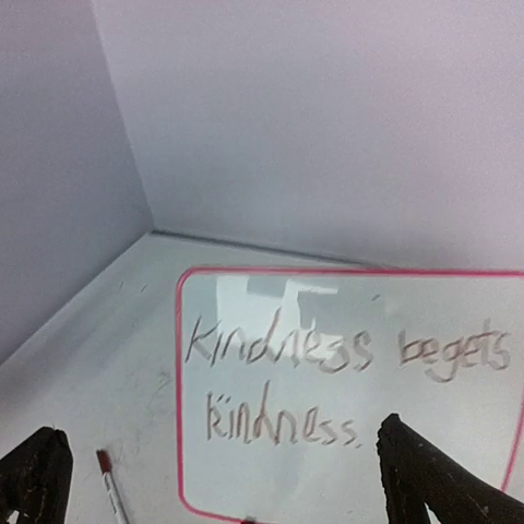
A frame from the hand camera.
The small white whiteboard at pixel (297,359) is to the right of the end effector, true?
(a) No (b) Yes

(b) Yes

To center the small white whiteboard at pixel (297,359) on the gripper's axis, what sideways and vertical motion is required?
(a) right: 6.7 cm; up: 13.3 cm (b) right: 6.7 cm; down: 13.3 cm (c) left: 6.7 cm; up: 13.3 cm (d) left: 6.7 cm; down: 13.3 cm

(b) right: 6.7 cm; down: 13.3 cm

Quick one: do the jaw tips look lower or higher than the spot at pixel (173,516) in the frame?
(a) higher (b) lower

(a) higher

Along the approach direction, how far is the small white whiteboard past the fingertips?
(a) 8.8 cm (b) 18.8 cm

(b) 18.8 cm

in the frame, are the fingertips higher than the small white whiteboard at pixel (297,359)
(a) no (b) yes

(a) no

